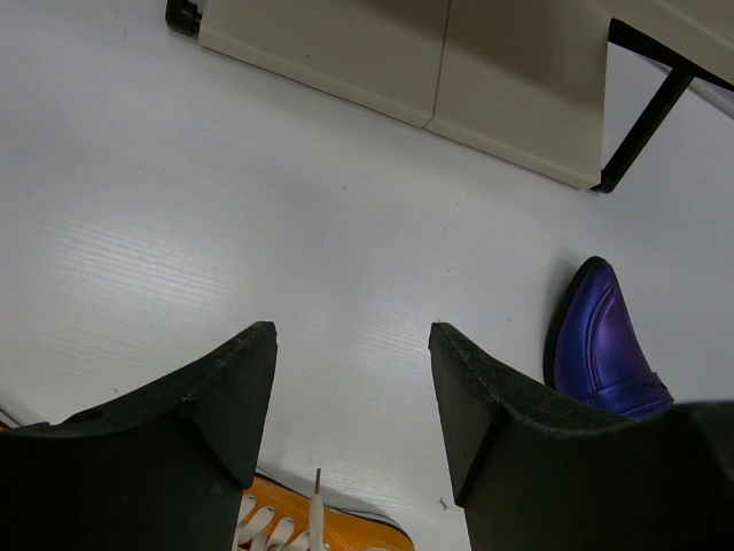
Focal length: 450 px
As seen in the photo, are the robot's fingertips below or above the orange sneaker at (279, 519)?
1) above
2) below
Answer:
1) above
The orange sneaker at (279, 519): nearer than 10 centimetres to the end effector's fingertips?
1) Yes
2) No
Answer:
2) No
